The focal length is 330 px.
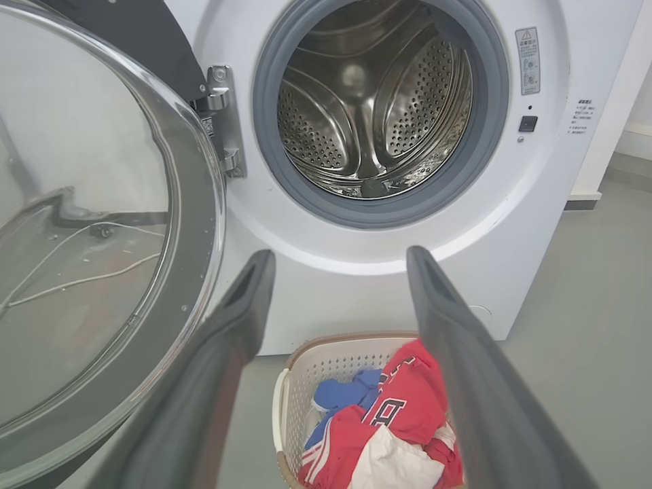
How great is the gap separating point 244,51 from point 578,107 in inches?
17.32

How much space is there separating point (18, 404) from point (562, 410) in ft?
2.531

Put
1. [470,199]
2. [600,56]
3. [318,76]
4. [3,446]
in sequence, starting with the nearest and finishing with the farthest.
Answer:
1. [3,446]
2. [600,56]
3. [470,199]
4. [318,76]

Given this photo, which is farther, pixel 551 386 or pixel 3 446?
pixel 551 386

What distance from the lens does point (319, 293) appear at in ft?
1.936

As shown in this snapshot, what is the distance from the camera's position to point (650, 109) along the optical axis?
1.242m

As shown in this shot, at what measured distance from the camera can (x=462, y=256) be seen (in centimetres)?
55.1

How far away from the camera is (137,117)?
0.287m

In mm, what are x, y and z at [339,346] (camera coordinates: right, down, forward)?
(24, 174, 572)

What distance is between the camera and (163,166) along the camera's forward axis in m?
0.321

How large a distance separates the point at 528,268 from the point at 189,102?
0.586 metres

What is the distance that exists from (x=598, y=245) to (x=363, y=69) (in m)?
0.947

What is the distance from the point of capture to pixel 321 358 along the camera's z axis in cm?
57.3

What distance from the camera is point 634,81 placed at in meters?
0.939

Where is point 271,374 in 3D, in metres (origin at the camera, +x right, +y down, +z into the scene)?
(-0.108, 0.258, 0.677)

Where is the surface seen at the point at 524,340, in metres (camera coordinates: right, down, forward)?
(0.453, 0.221, 0.725)

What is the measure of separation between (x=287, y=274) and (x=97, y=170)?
328 millimetres

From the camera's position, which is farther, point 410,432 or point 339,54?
point 339,54

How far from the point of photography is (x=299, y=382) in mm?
547

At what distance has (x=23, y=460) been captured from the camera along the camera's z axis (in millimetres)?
252

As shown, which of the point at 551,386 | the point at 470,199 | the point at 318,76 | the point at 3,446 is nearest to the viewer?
the point at 3,446

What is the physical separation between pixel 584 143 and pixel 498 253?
21.1cm

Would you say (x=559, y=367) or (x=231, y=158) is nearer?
(x=231, y=158)
